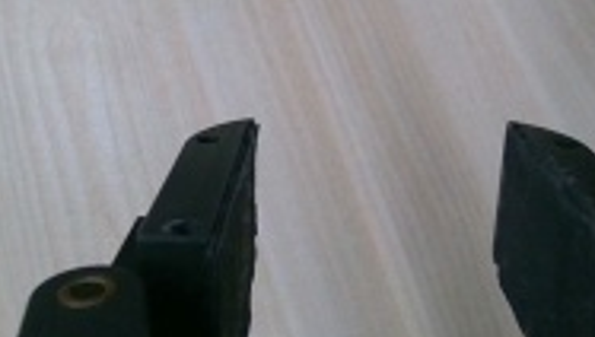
**Question:** At what distance from the camera does point 443,170 appear?
**Answer:** 18 cm

**Question:** what is distance of point 367,141 to the camera
**Answer:** 18 cm

**Question:** How far is point 408,166 from where the picture was taken?
**Answer:** 18 cm

